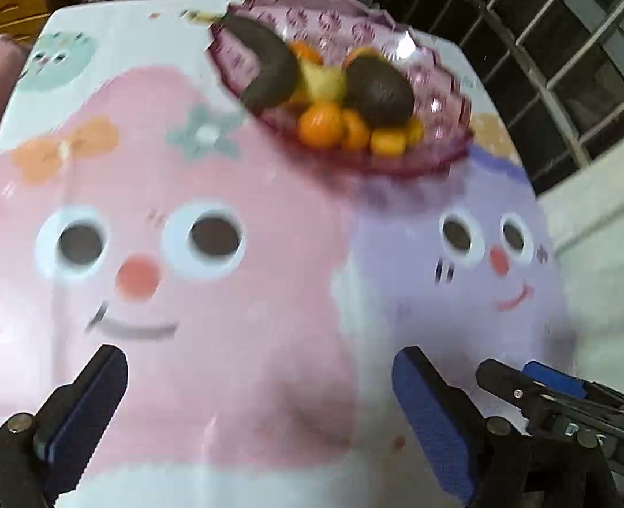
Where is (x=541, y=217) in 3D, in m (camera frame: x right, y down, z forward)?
(0.328, -0.051, 0.426)

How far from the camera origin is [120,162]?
0.895 ft

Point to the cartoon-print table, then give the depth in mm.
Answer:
[199,325], 250 mm

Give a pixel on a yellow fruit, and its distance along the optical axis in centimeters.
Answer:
[324, 85], 28.8 centimeters

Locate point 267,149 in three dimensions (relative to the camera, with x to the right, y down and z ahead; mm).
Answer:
(-40, -97, 321)

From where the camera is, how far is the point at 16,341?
197mm

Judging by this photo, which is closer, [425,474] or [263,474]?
[263,474]

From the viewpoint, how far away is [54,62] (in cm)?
28.5

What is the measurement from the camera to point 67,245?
0.236 metres

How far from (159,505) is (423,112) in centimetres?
44.5

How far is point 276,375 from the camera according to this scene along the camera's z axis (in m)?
0.255

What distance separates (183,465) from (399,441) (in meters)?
0.175

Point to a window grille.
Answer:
(575, 7)

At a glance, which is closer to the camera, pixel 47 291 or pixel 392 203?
pixel 47 291

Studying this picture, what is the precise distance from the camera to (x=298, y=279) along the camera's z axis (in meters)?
0.286

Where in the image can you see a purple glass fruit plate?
[437,151]

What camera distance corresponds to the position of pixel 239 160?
0.308m

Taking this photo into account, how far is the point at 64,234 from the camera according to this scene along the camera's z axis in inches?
9.34

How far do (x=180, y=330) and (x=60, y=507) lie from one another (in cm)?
18.0

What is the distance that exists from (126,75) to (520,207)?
0.502 m

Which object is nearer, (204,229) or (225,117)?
(204,229)
